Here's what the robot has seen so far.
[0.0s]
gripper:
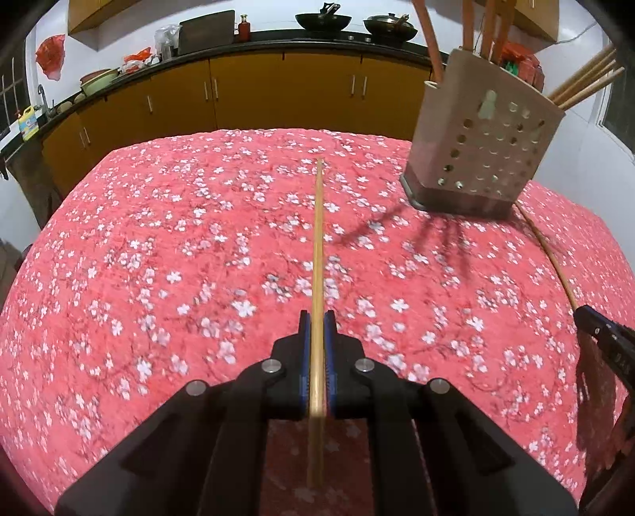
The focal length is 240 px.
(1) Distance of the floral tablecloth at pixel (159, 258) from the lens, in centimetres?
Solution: 15.2
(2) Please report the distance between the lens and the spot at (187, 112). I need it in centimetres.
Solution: 104.1
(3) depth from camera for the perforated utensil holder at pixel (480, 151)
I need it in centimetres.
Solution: 15.1
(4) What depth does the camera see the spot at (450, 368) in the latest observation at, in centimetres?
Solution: 11.4
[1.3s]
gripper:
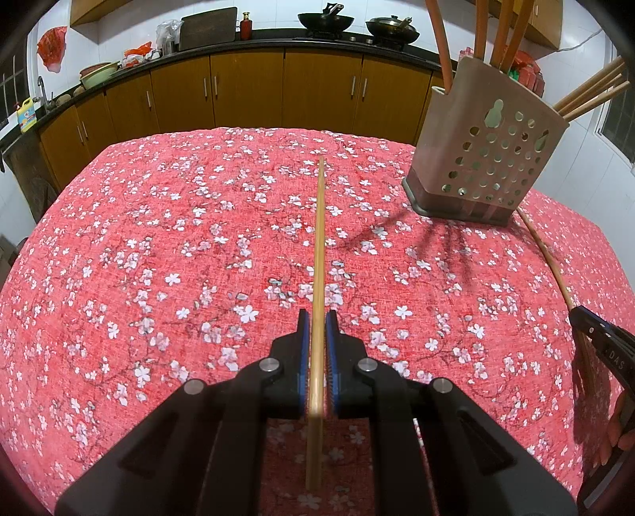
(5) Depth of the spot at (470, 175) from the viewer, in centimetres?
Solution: 16.8
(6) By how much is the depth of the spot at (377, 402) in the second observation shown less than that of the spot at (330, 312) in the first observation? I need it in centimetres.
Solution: 5.3
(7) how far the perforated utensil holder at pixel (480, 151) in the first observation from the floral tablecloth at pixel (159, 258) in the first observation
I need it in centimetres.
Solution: 26.3
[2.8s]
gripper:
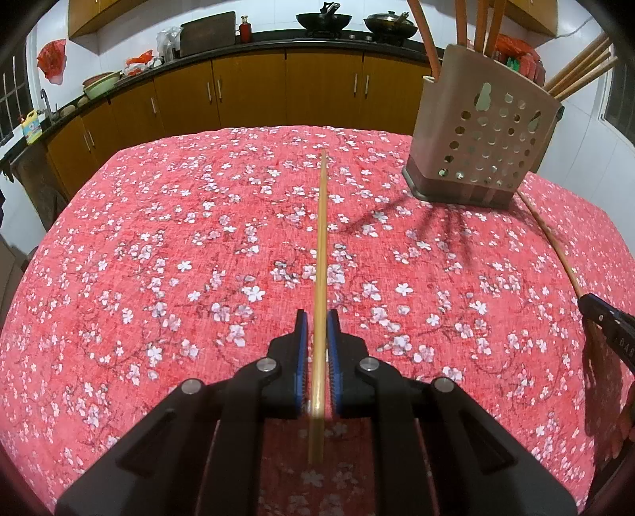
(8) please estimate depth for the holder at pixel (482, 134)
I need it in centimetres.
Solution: 14.7
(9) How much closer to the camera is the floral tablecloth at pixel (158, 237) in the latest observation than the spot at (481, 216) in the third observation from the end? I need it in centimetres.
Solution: 3.8
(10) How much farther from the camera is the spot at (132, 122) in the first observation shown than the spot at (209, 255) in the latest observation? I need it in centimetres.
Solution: 84.5
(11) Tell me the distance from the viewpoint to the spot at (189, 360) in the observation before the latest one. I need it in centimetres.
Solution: 10.8
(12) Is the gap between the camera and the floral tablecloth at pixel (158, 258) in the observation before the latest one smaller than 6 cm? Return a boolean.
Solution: False
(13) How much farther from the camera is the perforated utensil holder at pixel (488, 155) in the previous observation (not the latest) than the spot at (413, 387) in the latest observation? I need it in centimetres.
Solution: 7.8
